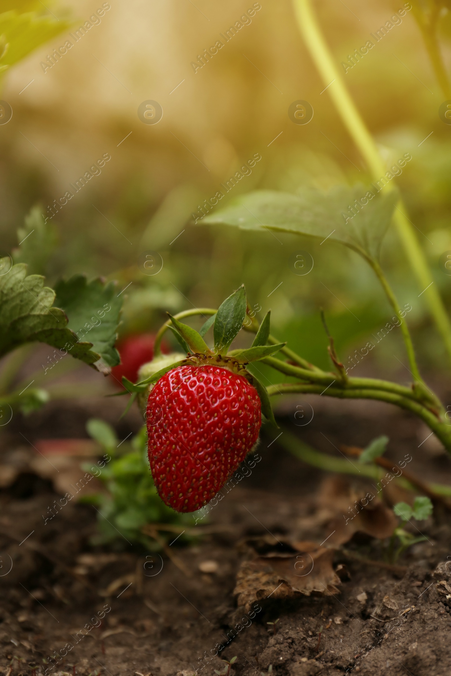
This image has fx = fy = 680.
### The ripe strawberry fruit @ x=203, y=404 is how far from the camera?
The camera is 14.5cm from the ripe strawberry fruit @ x=203, y=404.

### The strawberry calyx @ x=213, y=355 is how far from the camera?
The camera is 15.3cm from the strawberry calyx @ x=213, y=355.

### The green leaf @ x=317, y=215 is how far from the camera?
The camera is 17.9cm from the green leaf @ x=317, y=215.

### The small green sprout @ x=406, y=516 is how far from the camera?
The camera is 16.2cm from the small green sprout @ x=406, y=516.

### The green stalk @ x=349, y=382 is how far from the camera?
The camera is 15.8cm from the green stalk @ x=349, y=382.

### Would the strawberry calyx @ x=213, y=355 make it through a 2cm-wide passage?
No

